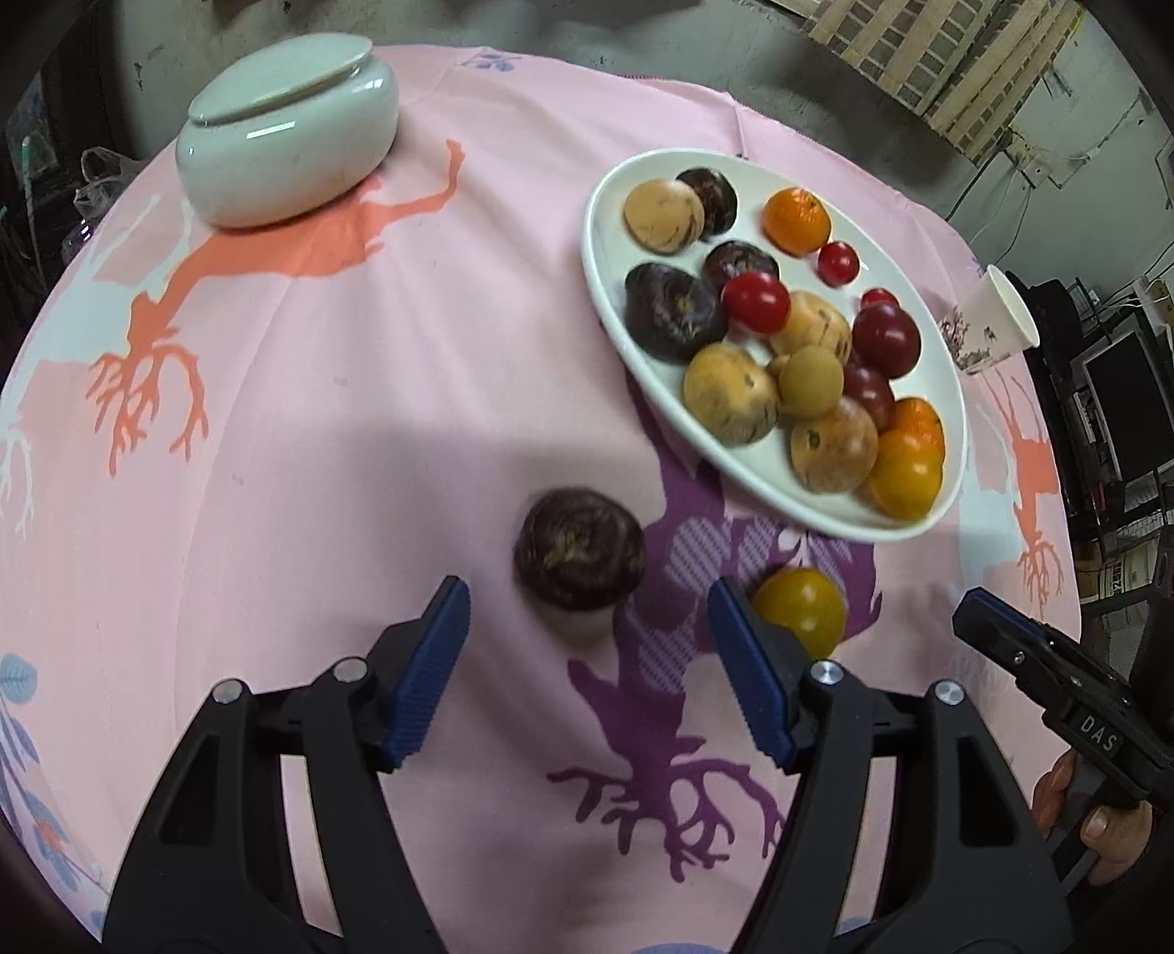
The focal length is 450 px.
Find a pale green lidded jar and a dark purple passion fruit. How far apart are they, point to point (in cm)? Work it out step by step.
Pale green lidded jar: pixel (287, 140), depth ≈ 13.5 cm
Dark purple passion fruit: pixel (580, 558), depth ≈ 14.0 cm
Gap across the image ≈ 23.1 cm
Depth gap = 14.0 − 13.5 = 0.5 cm
Straight-line distance = √(gap across the image² + depth gap²) = √(23.1² + 0.5²) = 23.1 cm
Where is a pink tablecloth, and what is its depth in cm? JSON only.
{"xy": [309, 412], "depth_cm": 14.9}
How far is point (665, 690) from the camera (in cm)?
15.0
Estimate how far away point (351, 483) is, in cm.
14.5
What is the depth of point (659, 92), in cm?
31.1
